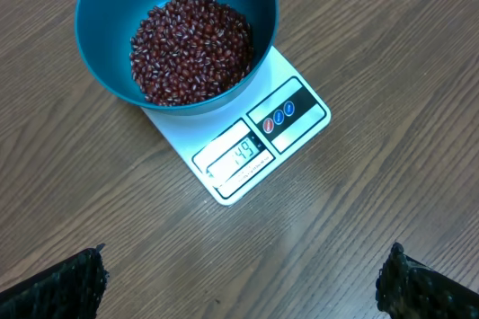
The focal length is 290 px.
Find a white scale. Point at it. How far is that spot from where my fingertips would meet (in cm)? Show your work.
Where the fingertips would meet: pixel (244, 266), depth ≈ 9.5 cm
White scale: pixel (235, 142), depth ≈ 30.0 cm
Ahead = object depth - fingertip depth = 30.0 - 9.5 = 20.5 cm
Right of the fingertips ≈ -1.2 cm
Down from the fingertips ≈ -5.4 cm
Distance = sqrt(ahead^2 + right^2 + down^2) = sqrt(20.5^2 + (-1.2)^2 + (-5.4)^2) = 21.2 cm
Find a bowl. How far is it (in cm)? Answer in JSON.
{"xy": [107, 18], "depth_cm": 26.6}
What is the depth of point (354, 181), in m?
0.309
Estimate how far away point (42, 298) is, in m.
0.068
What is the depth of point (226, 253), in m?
0.296
